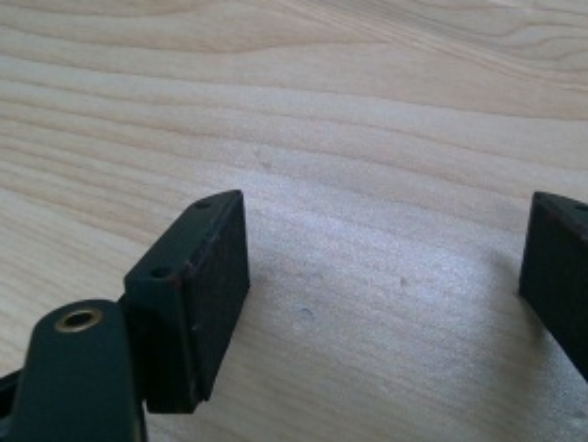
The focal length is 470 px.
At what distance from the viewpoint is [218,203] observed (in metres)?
0.089

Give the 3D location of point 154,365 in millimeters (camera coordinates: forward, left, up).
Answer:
(69, 19, -20)

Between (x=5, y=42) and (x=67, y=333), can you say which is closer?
(x=67, y=333)

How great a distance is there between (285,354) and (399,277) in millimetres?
30

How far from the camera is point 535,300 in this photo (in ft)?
0.310

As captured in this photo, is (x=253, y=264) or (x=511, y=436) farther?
(x=253, y=264)

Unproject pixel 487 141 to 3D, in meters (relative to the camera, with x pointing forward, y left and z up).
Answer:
(0.119, -0.052, 0.021)

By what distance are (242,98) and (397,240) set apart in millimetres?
61

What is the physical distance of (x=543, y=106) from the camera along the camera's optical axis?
12.2 centimetres

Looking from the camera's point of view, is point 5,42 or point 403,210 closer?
point 403,210

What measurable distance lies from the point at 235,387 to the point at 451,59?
0.106 m

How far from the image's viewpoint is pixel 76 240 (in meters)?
0.118

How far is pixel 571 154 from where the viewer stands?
4.50 inches

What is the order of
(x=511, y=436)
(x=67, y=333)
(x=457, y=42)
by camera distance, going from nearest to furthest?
(x=67, y=333)
(x=511, y=436)
(x=457, y=42)

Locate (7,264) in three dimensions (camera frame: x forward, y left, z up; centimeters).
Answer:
(11.8, 6.7, -1.0)

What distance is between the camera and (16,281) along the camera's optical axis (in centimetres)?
11.5

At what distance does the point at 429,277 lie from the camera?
0.104 meters

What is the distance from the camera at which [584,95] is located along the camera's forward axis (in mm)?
122

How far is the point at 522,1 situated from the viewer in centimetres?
14.1

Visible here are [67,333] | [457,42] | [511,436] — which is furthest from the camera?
[457,42]

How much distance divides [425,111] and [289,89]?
0.039m

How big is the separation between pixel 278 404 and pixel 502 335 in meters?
0.049

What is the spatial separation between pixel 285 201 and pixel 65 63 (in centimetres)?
8.3
